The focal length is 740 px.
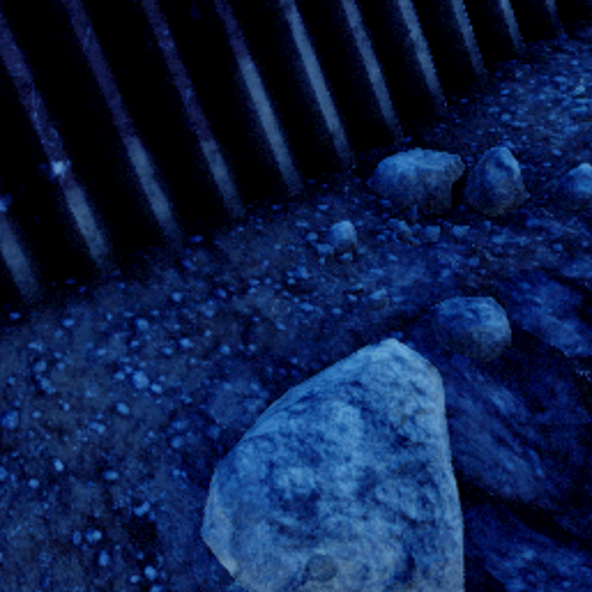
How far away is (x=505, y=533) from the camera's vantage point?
3.37 metres

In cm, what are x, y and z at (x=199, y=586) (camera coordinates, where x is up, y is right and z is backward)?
(-128, -43, -321)

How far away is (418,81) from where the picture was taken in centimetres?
593

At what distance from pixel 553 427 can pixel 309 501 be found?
5.62 ft

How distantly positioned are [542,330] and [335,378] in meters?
1.57

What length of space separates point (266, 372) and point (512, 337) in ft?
4.46

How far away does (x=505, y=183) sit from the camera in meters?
4.75

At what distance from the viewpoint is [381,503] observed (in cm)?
261

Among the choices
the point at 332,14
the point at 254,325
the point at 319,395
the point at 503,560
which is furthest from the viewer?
the point at 332,14

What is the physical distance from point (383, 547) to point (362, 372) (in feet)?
2.55

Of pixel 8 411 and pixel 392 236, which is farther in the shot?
pixel 392 236

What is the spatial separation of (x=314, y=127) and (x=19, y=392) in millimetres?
2884

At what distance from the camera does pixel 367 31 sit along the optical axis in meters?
5.76

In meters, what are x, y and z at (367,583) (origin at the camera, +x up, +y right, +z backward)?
(-0.98, 0.24, -2.50)

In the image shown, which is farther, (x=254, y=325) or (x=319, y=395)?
(x=254, y=325)

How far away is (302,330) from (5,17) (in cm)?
266

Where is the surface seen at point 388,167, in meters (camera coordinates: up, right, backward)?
(0.90, 0.63, -5.21)

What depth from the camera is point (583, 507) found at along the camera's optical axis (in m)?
3.48

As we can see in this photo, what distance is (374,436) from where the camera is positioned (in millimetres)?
2815

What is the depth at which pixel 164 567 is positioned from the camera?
3.28m

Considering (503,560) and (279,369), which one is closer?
(503,560)

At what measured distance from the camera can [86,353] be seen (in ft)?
13.7

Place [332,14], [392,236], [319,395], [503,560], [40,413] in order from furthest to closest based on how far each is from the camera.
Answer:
[332,14], [392,236], [40,413], [503,560], [319,395]
